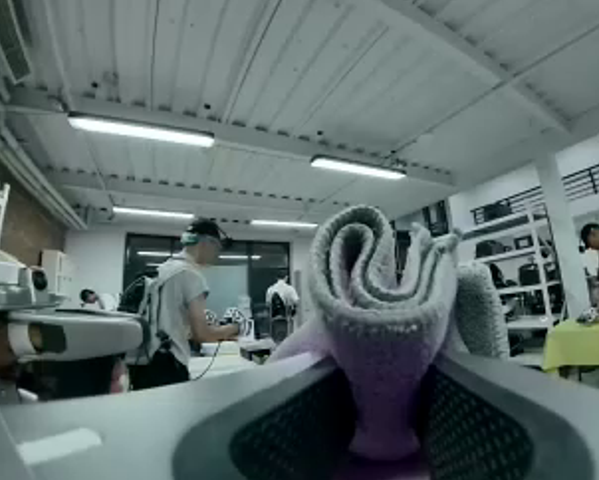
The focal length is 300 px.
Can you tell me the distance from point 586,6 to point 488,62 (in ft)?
2.85

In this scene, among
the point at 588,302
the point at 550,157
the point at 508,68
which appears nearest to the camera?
the point at 508,68

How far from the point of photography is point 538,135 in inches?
110.91

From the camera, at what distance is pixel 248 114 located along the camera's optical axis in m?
2.87

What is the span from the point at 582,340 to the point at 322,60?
3.02m

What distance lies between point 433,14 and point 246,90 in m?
1.66

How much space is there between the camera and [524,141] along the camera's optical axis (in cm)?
300.1

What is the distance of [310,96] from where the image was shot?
255.4 cm

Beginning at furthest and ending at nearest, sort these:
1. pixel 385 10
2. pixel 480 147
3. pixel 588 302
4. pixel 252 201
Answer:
1. pixel 252 201
2. pixel 480 147
3. pixel 588 302
4. pixel 385 10

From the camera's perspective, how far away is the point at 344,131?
3.13 meters

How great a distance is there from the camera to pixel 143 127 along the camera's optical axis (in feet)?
7.97

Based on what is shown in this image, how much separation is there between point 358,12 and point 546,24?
1421 mm

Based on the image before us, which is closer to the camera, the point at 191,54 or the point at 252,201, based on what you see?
the point at 191,54

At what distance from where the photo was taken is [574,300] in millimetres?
2410

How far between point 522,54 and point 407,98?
3.646 ft

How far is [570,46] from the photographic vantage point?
1.43m

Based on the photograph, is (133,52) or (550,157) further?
(550,157)

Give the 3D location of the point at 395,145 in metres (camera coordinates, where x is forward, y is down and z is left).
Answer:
(3.385, -1.150, -1.135)

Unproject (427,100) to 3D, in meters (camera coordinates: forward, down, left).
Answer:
(2.468, -1.340, -1.168)

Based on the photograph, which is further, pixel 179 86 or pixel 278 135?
pixel 278 135

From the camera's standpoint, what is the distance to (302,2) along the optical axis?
1596 millimetres

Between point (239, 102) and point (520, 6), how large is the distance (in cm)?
246.5

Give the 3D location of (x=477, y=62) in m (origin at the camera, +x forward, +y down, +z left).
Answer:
(1.667, -1.294, -1.223)
